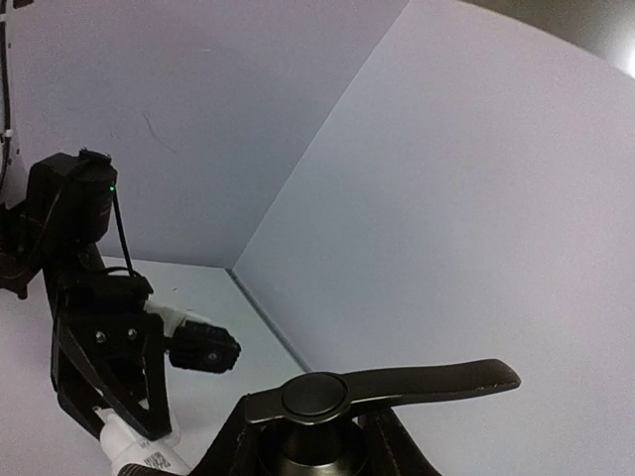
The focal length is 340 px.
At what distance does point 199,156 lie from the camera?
677mm

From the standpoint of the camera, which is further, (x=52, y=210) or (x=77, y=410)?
(x=52, y=210)

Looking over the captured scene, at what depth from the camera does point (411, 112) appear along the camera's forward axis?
27.82 inches

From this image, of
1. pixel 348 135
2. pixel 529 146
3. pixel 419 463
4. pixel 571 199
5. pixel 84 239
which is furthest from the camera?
pixel 348 135

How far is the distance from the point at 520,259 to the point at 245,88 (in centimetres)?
62.7

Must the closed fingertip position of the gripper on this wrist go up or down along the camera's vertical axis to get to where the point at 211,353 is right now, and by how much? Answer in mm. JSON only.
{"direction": "down", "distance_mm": 39}

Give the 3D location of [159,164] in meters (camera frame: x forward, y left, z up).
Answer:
(0.622, 0.298, 0.148)

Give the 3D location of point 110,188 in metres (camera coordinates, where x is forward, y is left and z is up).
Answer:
(0.225, 0.149, 0.037)

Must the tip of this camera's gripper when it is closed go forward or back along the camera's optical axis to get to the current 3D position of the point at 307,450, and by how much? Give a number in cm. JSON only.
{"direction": "back", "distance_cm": 2.5}

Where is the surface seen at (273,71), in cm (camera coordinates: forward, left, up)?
(66.5, 7.8, 35.4)

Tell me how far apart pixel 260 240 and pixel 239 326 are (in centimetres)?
26.9

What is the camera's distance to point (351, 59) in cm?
77.7

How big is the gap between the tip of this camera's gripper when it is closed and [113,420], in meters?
0.127

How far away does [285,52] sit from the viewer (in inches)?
25.66

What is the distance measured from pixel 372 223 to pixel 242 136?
0.340m

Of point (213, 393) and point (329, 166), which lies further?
point (329, 166)

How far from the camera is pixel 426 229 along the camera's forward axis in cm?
65.3

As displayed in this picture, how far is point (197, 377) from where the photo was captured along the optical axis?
52.1cm

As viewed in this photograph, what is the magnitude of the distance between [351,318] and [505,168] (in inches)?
17.41

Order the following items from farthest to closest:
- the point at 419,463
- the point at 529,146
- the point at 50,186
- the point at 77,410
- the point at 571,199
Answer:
the point at 529,146
the point at 571,199
the point at 50,186
the point at 77,410
the point at 419,463

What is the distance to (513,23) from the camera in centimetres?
57.2

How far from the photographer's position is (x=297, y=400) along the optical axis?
0.240 feet

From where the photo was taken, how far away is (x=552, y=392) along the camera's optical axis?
0.456 m

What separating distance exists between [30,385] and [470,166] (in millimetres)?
812

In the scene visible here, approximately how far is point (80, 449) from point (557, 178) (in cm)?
84.0

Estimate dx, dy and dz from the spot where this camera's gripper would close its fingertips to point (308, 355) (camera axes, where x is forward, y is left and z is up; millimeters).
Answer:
(672, 7, -220)

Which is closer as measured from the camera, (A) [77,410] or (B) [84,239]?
(A) [77,410]
